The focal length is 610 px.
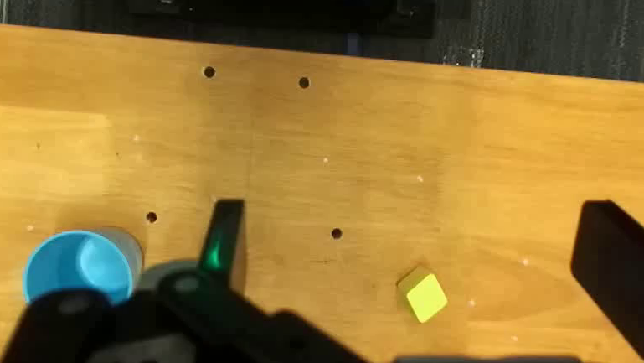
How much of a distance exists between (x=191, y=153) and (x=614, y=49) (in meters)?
1.00

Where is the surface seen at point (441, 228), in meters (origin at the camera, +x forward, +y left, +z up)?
(0.532, -0.103, -0.040)

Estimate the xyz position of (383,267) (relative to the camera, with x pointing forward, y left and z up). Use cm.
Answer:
(53.0, -5.2, -7.3)

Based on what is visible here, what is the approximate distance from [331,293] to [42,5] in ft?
3.08

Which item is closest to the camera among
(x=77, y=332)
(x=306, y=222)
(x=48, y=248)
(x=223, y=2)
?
(x=77, y=332)

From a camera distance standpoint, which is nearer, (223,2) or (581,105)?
(581,105)

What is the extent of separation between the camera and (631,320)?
0.14 meters

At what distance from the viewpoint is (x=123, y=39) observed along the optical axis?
1.668 ft

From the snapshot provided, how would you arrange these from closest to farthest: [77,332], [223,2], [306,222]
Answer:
[77,332] < [306,222] < [223,2]

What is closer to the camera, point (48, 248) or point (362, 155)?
point (48, 248)

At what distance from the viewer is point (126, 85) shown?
0.51 m

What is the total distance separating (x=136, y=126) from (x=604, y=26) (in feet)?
3.33

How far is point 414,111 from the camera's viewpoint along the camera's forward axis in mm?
526

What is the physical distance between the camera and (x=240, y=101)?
20.31 inches

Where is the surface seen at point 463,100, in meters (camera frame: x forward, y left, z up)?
(0.528, -0.121, 0.070)

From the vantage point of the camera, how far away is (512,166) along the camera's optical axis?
533 millimetres

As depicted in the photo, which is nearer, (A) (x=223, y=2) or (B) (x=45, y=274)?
(B) (x=45, y=274)

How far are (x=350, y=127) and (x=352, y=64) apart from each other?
0.05 metres

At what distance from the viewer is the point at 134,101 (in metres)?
0.51

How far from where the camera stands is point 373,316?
1.740 ft

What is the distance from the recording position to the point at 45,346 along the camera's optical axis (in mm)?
94

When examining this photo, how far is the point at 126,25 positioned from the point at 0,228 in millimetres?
736

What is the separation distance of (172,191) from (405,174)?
7.82 inches
